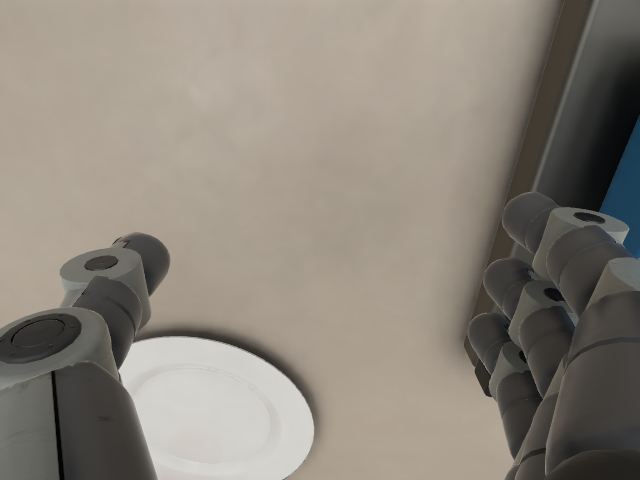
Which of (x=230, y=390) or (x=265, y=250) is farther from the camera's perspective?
(x=230, y=390)

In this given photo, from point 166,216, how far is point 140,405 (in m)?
0.239

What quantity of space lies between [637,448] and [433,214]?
0.862 feet

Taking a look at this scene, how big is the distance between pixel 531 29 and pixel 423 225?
15.4 centimetres

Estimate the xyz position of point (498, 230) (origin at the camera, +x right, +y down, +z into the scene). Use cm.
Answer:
(14.7, -0.8, 29.1)

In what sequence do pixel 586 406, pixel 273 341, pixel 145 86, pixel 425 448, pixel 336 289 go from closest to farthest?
1. pixel 586 406
2. pixel 145 86
3. pixel 336 289
4. pixel 273 341
5. pixel 425 448

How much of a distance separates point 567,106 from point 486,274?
14.8 cm

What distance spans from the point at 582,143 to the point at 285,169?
20.8 cm

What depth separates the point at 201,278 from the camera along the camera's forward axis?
330 mm

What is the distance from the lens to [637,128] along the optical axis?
20.0cm

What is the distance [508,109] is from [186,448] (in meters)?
0.492

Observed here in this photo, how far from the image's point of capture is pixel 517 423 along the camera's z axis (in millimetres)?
120

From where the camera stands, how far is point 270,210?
0.299 meters

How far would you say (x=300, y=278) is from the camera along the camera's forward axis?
0.327m

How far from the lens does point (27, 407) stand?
7.2cm

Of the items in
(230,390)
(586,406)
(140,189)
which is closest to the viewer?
(586,406)

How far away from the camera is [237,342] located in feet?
1.189

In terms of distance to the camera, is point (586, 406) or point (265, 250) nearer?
point (586, 406)

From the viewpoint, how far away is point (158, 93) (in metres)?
0.262

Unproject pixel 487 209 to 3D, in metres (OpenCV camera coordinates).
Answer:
(0.139, -0.025, 0.293)

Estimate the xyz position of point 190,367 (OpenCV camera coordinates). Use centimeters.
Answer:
(-13.5, 13.3, 36.9)

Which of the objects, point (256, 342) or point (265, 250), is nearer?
point (265, 250)

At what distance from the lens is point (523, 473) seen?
76 mm
